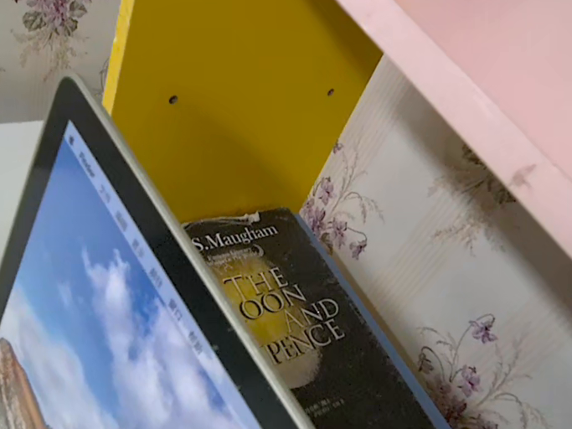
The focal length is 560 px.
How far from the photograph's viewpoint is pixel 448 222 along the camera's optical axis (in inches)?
17.99

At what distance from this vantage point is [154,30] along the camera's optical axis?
0.290 metres

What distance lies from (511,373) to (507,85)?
32.9 centimetres

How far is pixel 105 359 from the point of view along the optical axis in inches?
7.14

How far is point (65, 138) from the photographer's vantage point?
18.7cm

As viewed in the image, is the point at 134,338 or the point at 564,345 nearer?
the point at 134,338

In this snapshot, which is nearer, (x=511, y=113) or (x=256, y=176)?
(x=511, y=113)

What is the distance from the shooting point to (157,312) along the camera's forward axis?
0.527ft

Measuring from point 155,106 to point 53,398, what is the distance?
0.554 feet

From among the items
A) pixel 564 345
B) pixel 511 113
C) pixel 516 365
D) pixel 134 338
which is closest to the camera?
pixel 511 113

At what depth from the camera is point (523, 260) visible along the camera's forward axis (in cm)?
41.3

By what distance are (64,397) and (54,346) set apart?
18 mm

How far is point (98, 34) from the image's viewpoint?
69.9 cm

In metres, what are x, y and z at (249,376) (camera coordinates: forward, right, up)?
(0.138, -0.009, -0.038)

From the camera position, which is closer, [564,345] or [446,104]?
[446,104]

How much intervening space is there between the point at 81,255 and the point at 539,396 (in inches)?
14.19

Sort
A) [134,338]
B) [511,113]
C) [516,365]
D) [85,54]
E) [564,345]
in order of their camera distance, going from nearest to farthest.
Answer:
1. [511,113]
2. [134,338]
3. [564,345]
4. [516,365]
5. [85,54]

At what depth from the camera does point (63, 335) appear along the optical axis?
19.9cm

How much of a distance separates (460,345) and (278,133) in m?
0.219

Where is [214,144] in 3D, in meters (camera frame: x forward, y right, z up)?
(0.376, -0.046, 0.042)

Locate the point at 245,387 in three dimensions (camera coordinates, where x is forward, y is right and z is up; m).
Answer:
(0.140, -0.010, -0.041)

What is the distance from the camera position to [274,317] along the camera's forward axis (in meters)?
0.397
